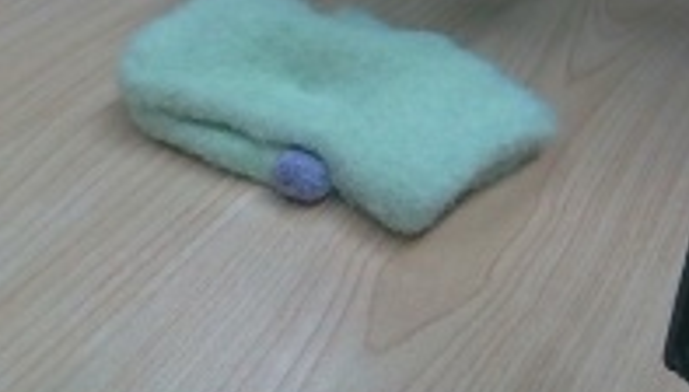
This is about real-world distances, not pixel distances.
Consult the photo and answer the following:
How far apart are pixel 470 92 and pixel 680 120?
0.07m

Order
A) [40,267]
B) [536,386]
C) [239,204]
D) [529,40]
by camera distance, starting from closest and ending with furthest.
[536,386]
[40,267]
[239,204]
[529,40]

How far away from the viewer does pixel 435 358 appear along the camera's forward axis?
164mm

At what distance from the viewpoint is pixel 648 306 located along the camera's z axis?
178 mm

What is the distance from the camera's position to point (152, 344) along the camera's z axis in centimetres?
16.4

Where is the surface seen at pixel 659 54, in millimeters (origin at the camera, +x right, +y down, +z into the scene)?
(103, -47, 268)

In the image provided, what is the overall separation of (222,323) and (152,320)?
0.02 metres

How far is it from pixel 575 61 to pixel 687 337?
0.18 meters

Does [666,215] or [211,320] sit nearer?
[211,320]

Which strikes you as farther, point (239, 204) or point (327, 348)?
point (239, 204)

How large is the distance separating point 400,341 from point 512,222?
0.05 meters

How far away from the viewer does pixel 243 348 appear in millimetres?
164

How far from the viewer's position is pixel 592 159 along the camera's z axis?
221mm

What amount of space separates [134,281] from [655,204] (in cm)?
13.3

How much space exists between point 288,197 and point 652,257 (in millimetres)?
89

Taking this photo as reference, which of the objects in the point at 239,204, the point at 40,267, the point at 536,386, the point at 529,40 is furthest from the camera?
the point at 529,40

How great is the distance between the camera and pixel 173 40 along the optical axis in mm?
219

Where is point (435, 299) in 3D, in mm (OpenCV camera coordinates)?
(20, 24, 178)

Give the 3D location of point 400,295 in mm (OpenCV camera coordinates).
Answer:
(12, 23, 178)

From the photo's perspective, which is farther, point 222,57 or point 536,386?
point 222,57

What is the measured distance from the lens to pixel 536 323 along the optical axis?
17.3 centimetres

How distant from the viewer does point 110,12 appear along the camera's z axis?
0.29 meters

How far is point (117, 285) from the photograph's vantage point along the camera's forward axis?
0.581 ft
